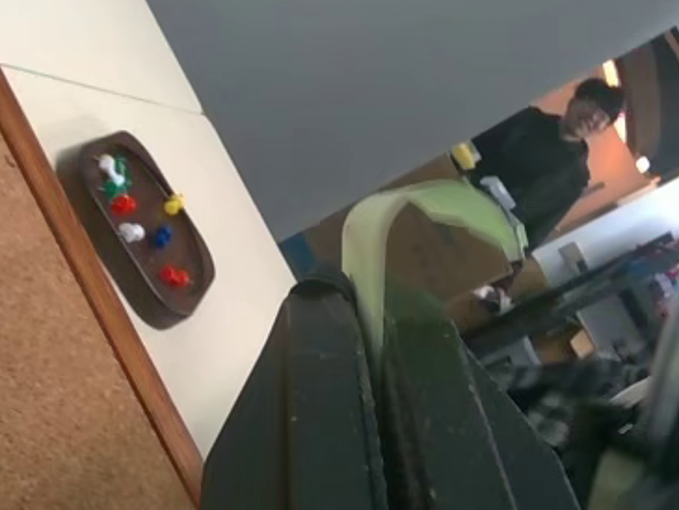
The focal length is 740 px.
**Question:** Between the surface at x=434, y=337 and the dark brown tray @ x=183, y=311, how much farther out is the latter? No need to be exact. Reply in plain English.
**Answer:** It's 10 inches deeper.

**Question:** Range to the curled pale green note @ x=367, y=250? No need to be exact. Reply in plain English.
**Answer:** Estimated at 4 inches.

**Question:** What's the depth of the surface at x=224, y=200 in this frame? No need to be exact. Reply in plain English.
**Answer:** Depth: 20 inches.

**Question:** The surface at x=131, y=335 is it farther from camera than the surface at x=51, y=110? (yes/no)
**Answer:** no

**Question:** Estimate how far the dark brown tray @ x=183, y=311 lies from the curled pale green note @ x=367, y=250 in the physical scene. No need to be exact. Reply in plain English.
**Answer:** About 10 inches, straight-line.

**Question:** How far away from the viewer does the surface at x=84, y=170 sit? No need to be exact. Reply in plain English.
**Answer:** Estimated at 12 inches.

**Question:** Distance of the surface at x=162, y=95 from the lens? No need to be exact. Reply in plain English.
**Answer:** The camera is 19 inches from the surface at x=162, y=95.

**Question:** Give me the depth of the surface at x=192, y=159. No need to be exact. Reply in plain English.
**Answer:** About 19 inches from the camera.

